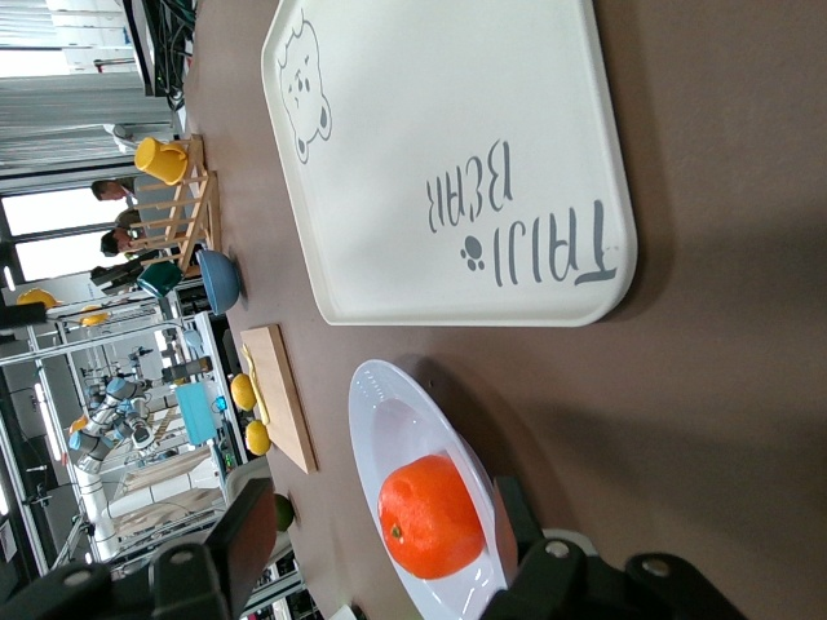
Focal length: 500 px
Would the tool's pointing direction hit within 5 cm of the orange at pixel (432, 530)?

no

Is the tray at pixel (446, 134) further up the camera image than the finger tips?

yes

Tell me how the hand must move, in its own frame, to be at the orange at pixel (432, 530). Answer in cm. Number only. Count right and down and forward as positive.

2.1, 8.9, 13.0

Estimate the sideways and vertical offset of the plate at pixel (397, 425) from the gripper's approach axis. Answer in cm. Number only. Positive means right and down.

-0.2, 5.4

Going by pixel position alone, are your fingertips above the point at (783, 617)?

yes

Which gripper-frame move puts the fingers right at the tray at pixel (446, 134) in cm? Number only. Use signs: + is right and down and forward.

2.8, -14.1, 11.7

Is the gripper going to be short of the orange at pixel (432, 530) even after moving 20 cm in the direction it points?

no

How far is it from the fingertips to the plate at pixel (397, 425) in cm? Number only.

22.6

